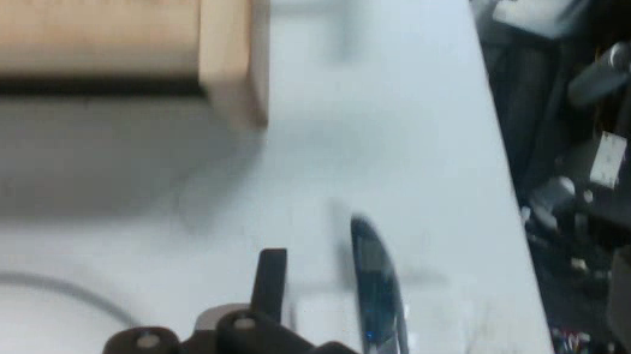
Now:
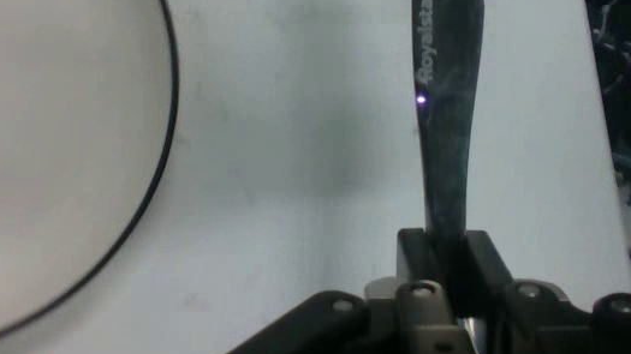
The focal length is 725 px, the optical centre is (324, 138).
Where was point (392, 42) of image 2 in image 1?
out of view
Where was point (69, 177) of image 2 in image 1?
out of view
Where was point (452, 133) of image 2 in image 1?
out of view
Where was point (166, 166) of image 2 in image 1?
out of view
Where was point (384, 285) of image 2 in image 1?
out of view
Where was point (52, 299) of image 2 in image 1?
out of view
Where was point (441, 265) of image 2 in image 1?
out of view
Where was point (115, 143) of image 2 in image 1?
out of view
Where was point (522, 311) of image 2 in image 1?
on the gripper
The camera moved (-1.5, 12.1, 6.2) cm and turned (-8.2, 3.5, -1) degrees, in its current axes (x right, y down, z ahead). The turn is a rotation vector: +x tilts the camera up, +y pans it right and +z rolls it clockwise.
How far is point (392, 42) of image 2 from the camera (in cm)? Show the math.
In image 1: out of view, so can't triangulate
Estimated depth ~ 26.9 cm
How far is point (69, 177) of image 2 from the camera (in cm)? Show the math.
In image 1: out of view, so can't triangulate
Estimated depth ~ 25.7 cm
